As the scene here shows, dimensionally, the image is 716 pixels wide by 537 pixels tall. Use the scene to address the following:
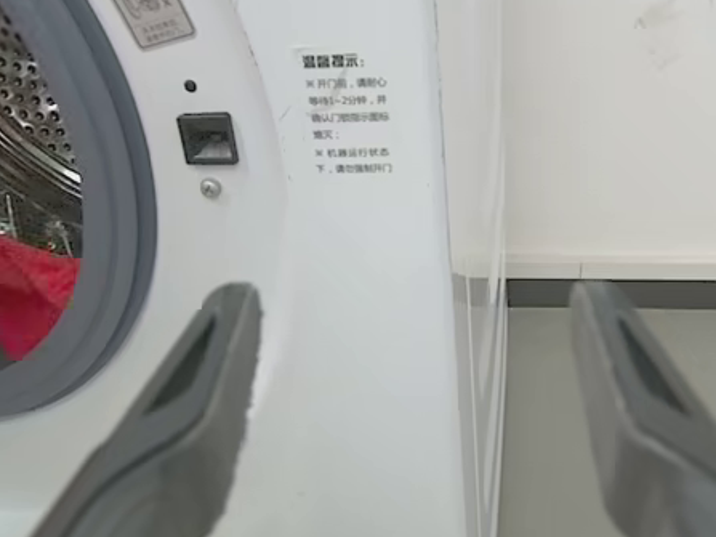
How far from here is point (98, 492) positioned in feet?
0.258

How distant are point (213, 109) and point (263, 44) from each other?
1.99 inches

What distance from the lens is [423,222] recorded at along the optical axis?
309mm

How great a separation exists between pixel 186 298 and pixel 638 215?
70.2cm

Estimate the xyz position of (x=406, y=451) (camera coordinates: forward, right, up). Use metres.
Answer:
(0.378, 0.023, -0.087)

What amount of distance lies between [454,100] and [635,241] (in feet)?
2.331

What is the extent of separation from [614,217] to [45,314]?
2.342 feet

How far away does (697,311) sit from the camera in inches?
38.50

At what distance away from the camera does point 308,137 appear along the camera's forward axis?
0.981 feet

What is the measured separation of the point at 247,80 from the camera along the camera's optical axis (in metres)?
0.312

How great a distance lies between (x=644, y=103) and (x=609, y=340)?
33.11 inches

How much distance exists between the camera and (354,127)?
293 millimetres

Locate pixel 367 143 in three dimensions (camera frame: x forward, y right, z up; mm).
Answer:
(296, 4, 47)

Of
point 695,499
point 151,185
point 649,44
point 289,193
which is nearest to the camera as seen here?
point 695,499

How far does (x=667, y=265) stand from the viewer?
95.0cm

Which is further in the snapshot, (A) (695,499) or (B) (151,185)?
(B) (151,185)

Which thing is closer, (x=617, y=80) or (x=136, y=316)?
(x=136, y=316)

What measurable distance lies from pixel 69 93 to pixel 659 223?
775mm

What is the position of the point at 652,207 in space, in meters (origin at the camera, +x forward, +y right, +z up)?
(0.926, 0.353, 0.074)

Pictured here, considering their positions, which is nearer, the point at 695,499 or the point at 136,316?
the point at 695,499

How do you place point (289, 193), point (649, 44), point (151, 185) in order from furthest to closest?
point (649, 44), point (151, 185), point (289, 193)

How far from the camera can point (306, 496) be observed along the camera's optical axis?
40.8 centimetres

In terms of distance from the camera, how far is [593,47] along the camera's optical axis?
2.766ft
